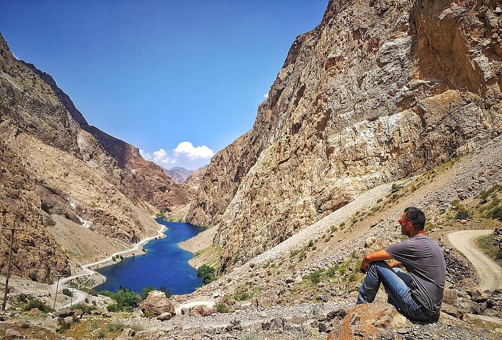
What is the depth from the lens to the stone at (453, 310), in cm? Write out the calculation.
Edges: (441, 306), (463, 315)
Real span across the line of sight ≈ 40.3 cm
Apparent span = √((463 − 441)² + (315 − 306)²) = 24 px
Focal length ≈ 310 px
Distance = focal length × real span ÷ apparent span = 310 × 40.3 ÷ 24 = 520.5 cm
